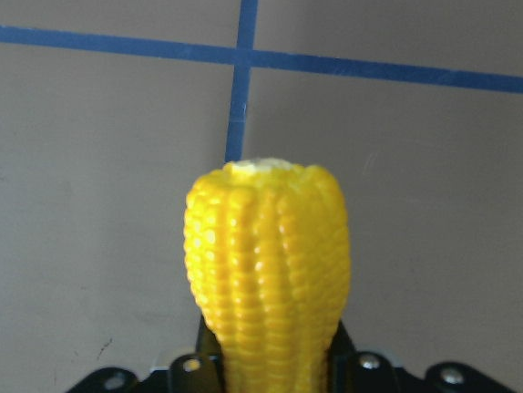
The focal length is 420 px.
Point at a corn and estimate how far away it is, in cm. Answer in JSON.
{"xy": [266, 233], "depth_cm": 12.0}
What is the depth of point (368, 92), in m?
0.23
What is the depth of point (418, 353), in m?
0.25
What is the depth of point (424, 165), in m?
0.23
